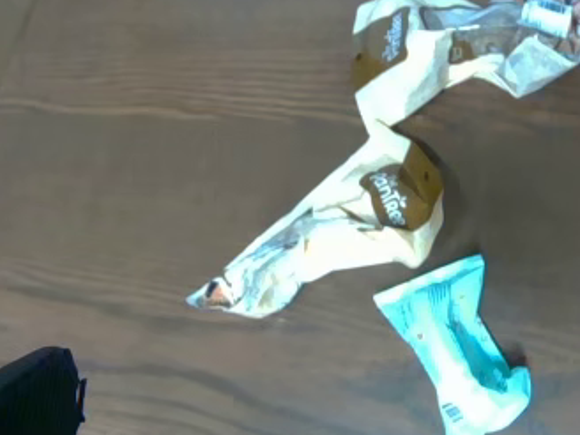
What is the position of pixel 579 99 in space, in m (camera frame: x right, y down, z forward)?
(0.240, -0.097, 0.447)

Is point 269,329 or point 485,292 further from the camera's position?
point 269,329

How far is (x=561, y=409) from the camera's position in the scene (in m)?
0.387

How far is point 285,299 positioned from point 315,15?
0.957 feet

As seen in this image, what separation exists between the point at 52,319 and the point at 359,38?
382 mm

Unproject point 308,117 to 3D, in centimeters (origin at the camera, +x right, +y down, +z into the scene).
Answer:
(1.8, -9.3, 53.0)

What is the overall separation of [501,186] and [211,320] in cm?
26.5

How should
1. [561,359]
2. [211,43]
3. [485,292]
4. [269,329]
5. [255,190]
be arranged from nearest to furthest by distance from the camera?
[561,359], [485,292], [269,329], [255,190], [211,43]

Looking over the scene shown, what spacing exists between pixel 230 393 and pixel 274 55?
0.316 meters

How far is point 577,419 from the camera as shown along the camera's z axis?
382mm

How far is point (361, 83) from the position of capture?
496 millimetres

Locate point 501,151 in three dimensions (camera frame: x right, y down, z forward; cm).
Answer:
(17.5, -5.5, 45.7)

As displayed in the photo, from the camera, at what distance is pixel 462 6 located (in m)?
0.507

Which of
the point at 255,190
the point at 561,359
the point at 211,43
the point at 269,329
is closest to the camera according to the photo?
the point at 561,359

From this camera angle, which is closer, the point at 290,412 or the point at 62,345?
the point at 290,412

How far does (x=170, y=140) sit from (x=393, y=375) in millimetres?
309

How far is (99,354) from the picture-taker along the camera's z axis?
0.526m

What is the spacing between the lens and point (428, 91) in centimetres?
47.4

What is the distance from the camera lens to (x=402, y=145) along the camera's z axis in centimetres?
46.3

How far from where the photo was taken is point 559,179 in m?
0.434

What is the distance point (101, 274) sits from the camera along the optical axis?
0.552 meters

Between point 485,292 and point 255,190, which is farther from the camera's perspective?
point 255,190

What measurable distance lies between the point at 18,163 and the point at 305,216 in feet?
1.158
